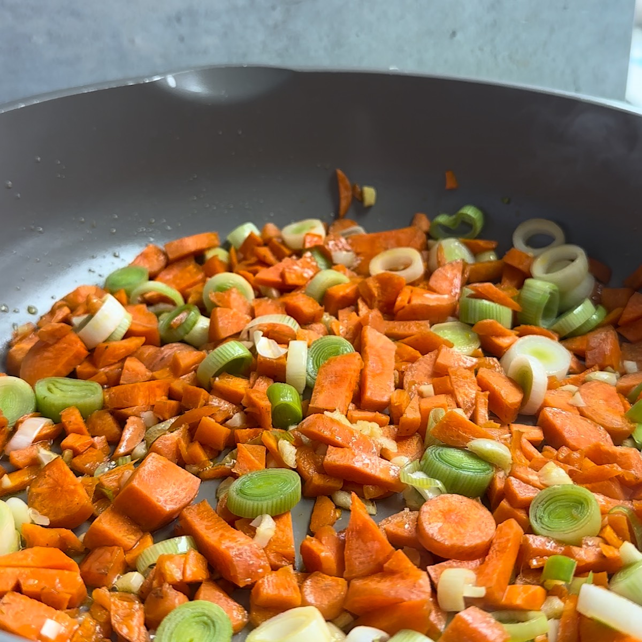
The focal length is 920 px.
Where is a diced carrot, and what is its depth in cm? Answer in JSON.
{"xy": [224, 545], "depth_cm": 25.7}
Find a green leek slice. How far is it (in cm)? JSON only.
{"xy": [264, 492], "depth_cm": 26.8}
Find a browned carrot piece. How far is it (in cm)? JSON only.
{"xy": [364, 543], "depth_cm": 25.5}
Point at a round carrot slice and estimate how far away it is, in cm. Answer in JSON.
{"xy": [455, 527], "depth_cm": 25.8}
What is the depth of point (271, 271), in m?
0.351
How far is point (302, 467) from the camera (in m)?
0.281
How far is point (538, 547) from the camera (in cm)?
25.5
